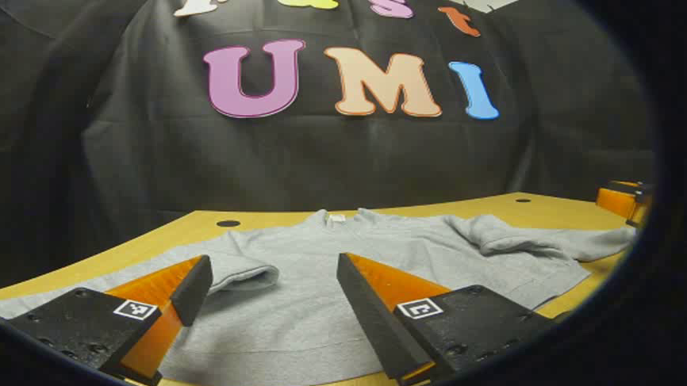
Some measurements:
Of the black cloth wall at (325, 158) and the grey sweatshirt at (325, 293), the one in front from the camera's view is the grey sweatshirt.
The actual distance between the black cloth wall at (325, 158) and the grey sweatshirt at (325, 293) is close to 52.1 centimetres.
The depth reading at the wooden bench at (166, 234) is 40.5 centimetres.
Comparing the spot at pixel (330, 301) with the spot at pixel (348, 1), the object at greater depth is the spot at pixel (348, 1).
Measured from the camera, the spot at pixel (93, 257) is 21.8 centimetres away.
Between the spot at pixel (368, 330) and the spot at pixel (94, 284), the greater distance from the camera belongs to the spot at pixel (94, 284).
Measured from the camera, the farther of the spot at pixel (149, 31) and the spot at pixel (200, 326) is the spot at pixel (149, 31).
